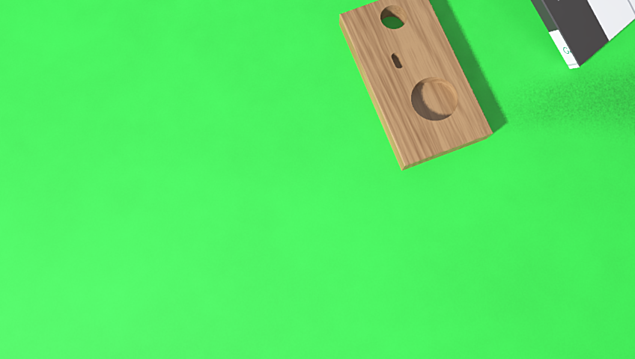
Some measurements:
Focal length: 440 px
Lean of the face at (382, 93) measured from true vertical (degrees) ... 90°
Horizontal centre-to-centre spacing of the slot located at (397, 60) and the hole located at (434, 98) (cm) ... 3 cm
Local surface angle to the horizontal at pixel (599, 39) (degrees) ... 24°
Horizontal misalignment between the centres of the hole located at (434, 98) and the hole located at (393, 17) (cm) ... 5 cm
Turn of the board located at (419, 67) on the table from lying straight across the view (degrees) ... 70°
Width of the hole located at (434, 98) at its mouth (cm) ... 2 cm
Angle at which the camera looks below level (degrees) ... 78°
